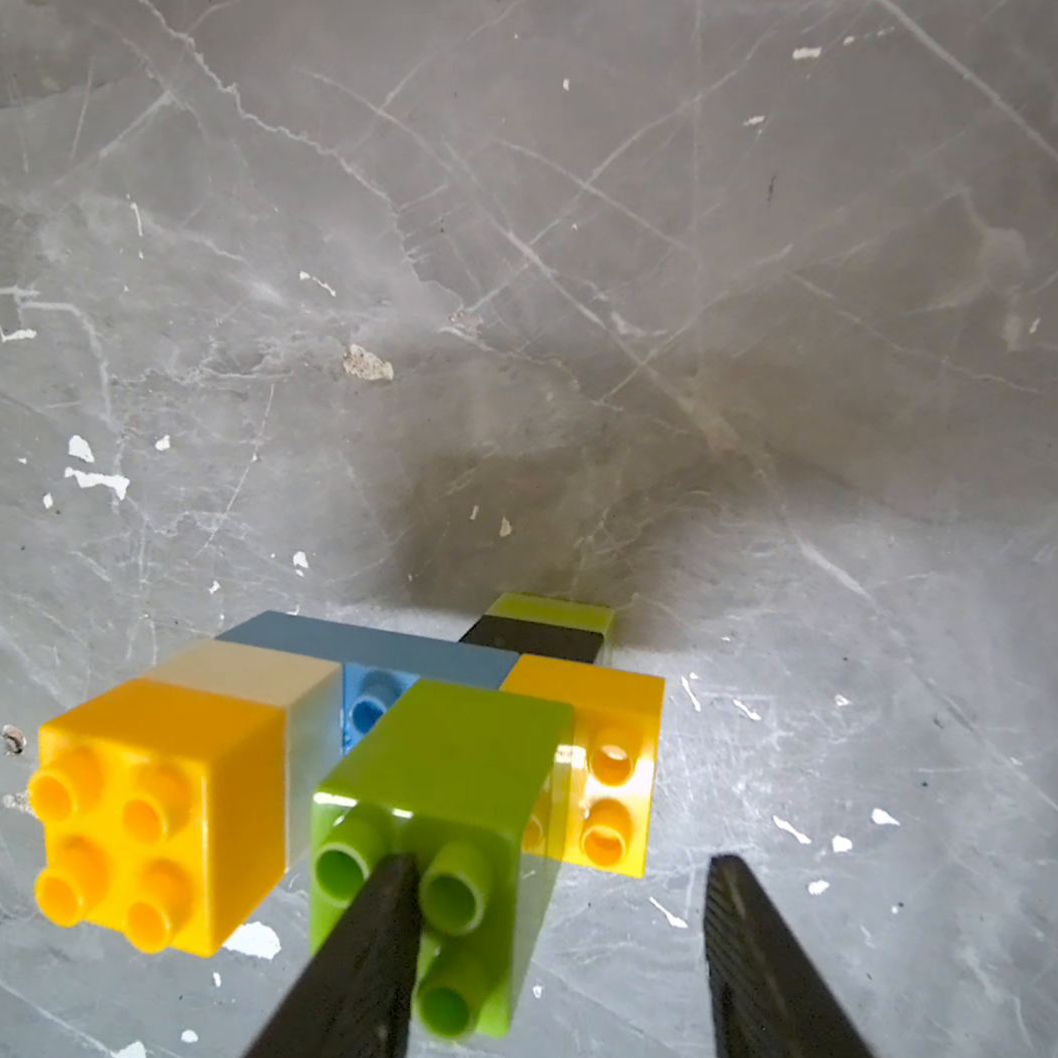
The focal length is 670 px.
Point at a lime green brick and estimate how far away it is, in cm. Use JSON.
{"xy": [513, 606], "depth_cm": 17.9}
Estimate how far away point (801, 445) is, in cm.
17.1
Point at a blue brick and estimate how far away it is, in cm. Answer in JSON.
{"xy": [386, 660], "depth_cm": 13.5}
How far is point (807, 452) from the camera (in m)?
0.171
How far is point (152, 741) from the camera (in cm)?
10.5
